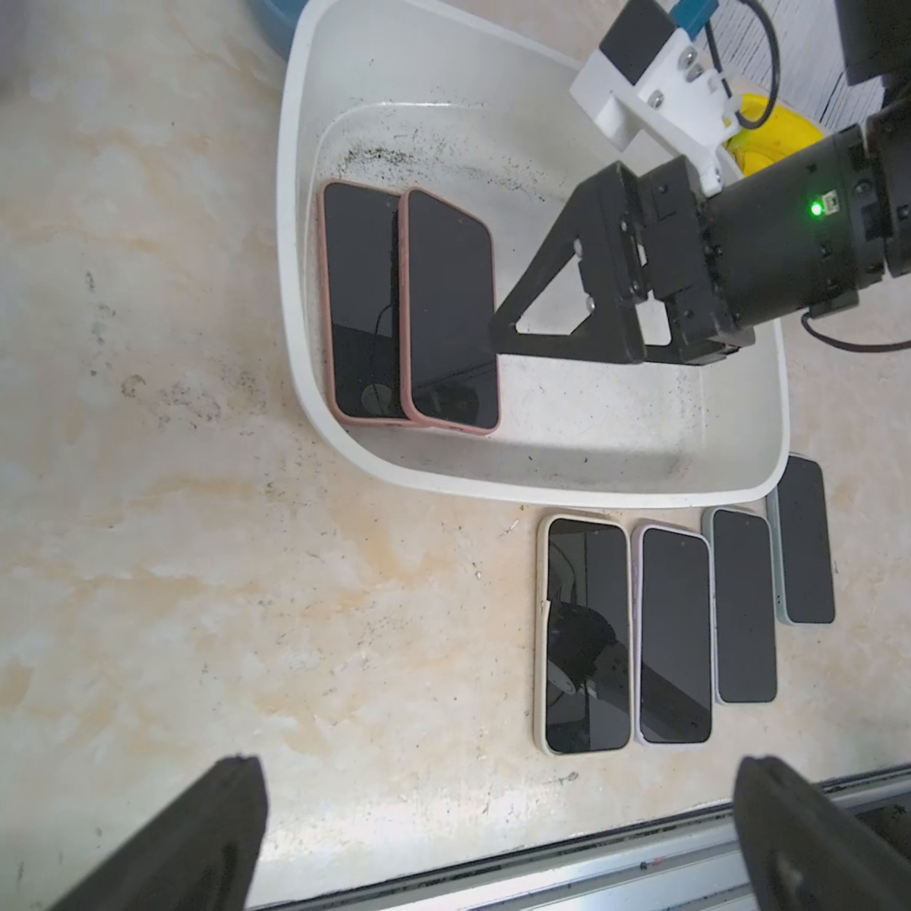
> Planning a pinch grasp: is the pink-edged phone seen at (357, 210) narrower than the 6 centimeters finger gap? Write 1 for yes and 0 for no.
1
> Measure the pink-edged phone seen at (357, 210) for me, longest side.
14.4 centimeters.
> distance camera the pink-edged phone seen at (357, 210)
31.9 centimeters.
